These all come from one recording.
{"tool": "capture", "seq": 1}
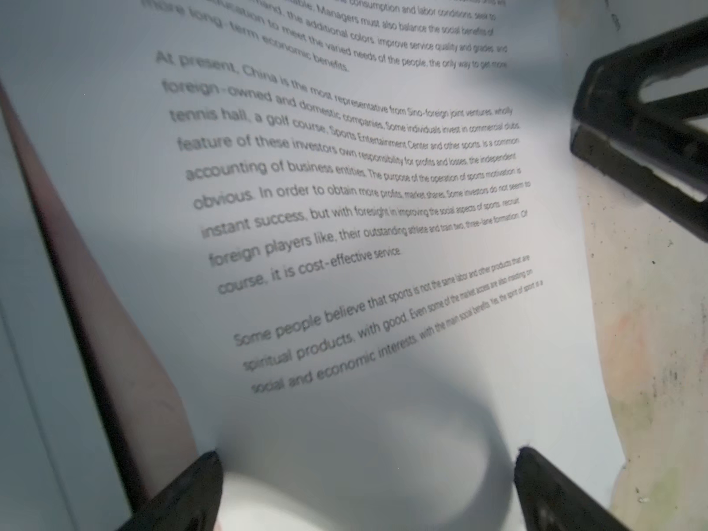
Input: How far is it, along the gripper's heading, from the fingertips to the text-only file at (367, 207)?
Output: approx. 4.7 centimeters
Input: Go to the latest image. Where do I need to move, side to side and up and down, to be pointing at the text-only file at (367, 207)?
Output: right: 0.1 centimeters, then up: 6.4 centimeters
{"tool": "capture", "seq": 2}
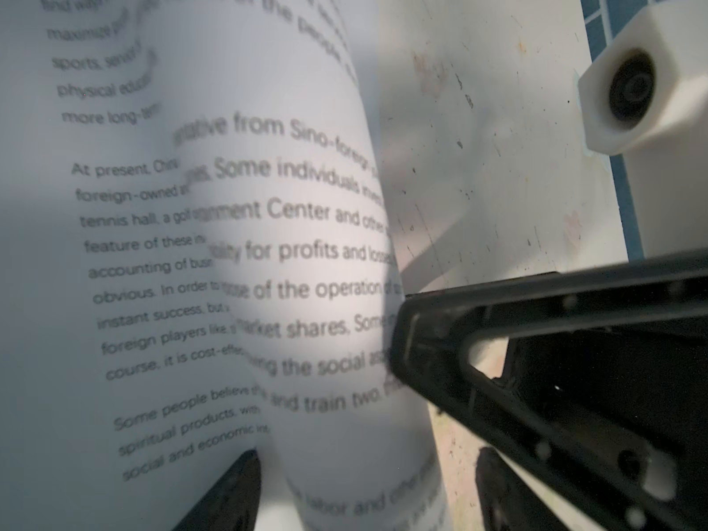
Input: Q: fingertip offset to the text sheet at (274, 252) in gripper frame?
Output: left: 1.9 centimeters, then up: 6.5 centimeters, then forward: 0.0 centimeters
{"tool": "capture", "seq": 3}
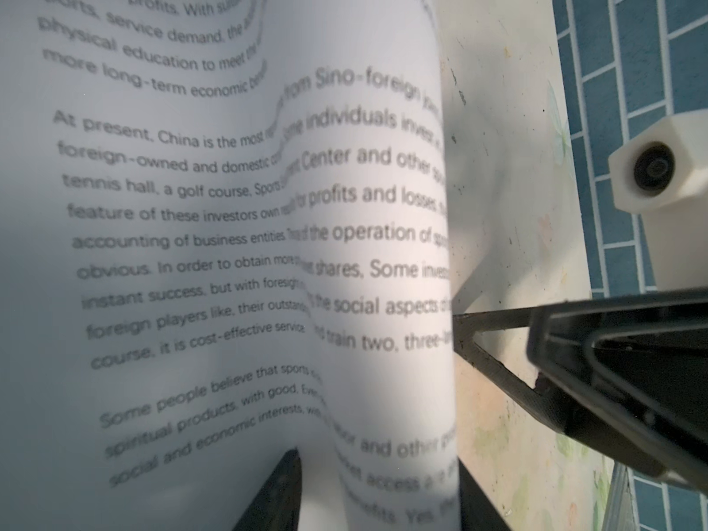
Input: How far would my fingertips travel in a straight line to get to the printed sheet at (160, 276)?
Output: approx. 7.7 centimeters
